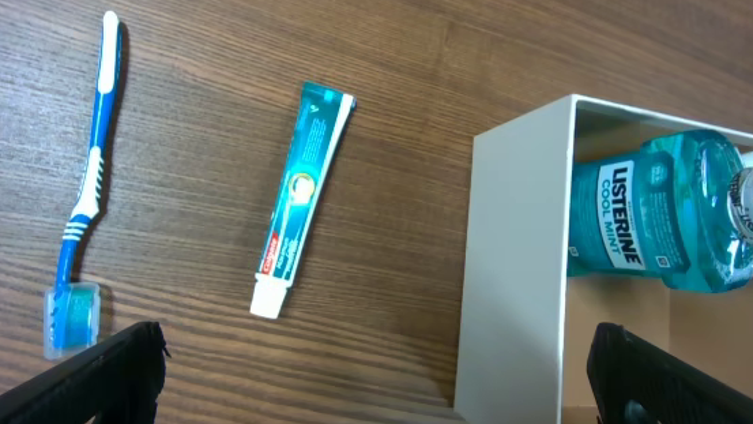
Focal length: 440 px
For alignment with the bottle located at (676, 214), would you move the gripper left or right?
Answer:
right
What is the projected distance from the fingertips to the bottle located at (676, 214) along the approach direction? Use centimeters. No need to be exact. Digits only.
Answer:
10
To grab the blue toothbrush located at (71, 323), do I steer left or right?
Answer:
left
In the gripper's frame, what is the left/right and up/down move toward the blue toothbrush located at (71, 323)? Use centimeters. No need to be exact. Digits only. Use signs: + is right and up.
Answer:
(-15, -9)
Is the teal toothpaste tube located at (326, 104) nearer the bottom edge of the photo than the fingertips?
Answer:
no
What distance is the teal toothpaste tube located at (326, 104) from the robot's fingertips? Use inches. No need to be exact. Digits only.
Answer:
8
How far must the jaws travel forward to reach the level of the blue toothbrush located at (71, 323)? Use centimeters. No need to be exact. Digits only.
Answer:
10
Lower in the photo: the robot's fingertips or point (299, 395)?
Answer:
point (299, 395)
